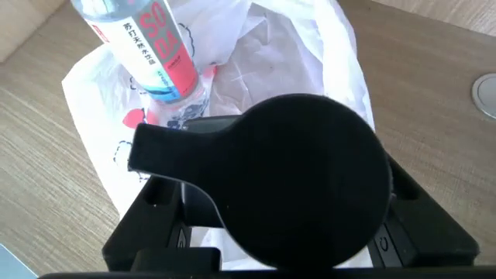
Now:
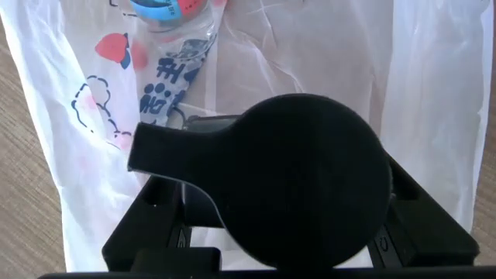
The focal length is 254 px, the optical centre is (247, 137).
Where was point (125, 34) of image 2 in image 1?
[142, 108]
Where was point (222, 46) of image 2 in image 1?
[213, 108]
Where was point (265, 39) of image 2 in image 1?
[244, 101]
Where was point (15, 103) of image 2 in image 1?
[65, 163]
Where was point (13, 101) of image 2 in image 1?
[64, 162]
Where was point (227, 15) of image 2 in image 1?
[215, 84]
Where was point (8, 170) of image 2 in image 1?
[63, 214]
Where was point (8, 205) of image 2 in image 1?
[64, 240]
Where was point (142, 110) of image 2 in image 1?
hidden
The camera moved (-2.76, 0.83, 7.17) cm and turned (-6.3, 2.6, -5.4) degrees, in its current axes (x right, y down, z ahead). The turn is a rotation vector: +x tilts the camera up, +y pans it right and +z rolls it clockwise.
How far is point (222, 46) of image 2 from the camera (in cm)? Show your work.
Match in image 1: (213, 108)
Lens distortion: small
With the camera's turn undone = (213, 108) rotated by (6.3, -2.6, 5.4) degrees = (205, 75)
Disparity in y = 75 - 46 = 29 px
Pixels from centre = 75 - 137 = -62 px
Depth = (focal length · move down - pixels from centre · move ahead) / disparity = (254 · 0.83 - (-62) · 7.17) / 29 = (210.82 - (-444.54)) / 29 = 655.36 / 29 = 22.6 cm
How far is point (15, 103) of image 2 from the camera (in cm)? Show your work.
Match in image 1: (65, 163)
Lens distortion: small
With the camera's turn undone = (65, 163) rotated by (6.3, -2.6, 5.4) degrees = (47, 117)
Disparity in x = 47 - 15 = 32 px
Pixels from centre = 47 - 247 = -200 px
Depth = (focal length · move right - pixels from centre · move ahead) / disparity = (254 · (-2.76) - (-200) · 7.17) / 32 = (-701.04 - (-1434)) / 32 = 732.96 / 32 = 22.9 cm
